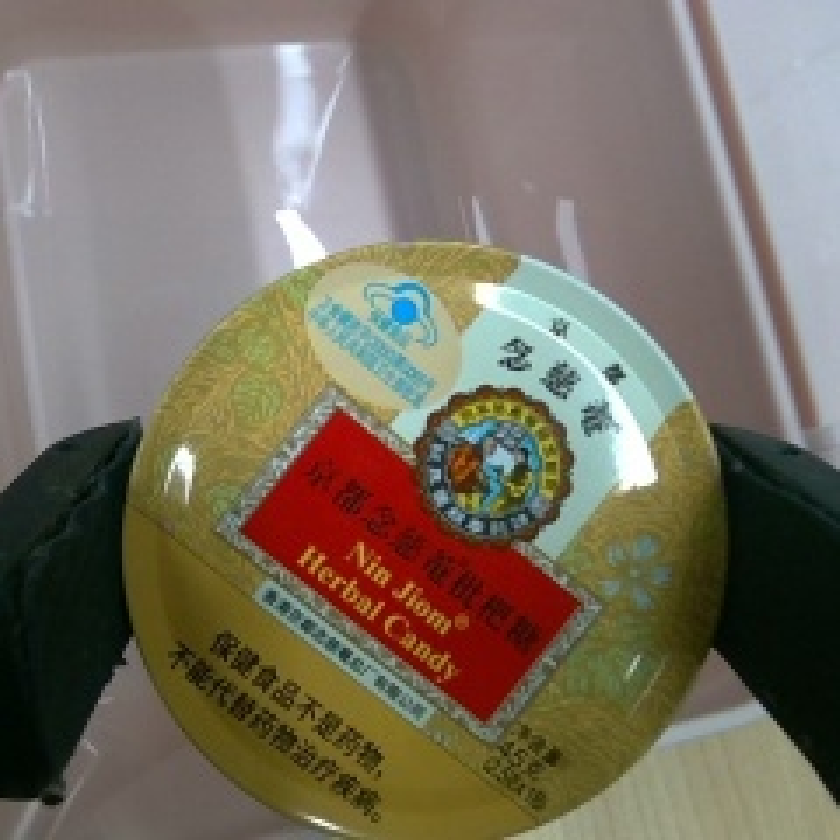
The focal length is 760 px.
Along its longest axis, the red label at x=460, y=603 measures 1.3 in.
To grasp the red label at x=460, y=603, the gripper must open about 0.5 in.
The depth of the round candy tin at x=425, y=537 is 3.2 in.
